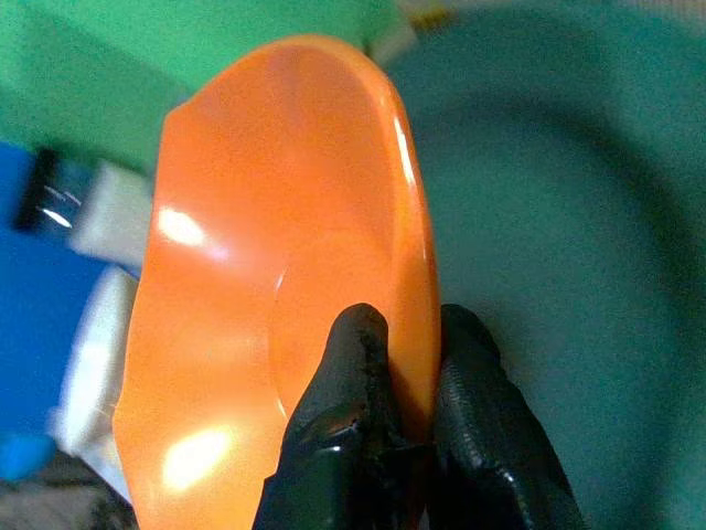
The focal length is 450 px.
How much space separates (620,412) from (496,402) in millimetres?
65

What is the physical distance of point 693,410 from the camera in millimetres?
98

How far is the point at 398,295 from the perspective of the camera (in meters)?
0.07

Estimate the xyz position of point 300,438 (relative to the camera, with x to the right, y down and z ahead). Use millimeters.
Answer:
(-8, 25, 63)

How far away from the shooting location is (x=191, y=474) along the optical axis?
0.588 feet

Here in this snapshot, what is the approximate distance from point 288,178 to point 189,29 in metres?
0.21

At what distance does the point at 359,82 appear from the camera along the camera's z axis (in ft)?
0.29

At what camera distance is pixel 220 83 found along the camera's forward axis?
0.505 ft

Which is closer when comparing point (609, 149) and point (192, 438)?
point (609, 149)

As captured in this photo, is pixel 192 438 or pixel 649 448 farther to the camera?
pixel 192 438

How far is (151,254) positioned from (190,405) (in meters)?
0.07

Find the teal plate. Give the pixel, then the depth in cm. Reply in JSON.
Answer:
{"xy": [552, 221], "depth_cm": 13.6}

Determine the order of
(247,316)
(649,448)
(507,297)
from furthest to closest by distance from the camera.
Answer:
(247,316) > (507,297) > (649,448)

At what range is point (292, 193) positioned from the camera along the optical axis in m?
0.16

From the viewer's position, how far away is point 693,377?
0.10m

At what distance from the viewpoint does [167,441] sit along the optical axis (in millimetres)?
189

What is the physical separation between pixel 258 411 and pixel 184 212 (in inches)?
3.65

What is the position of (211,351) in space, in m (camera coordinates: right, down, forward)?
(-0.063, 0.040, 0.198)
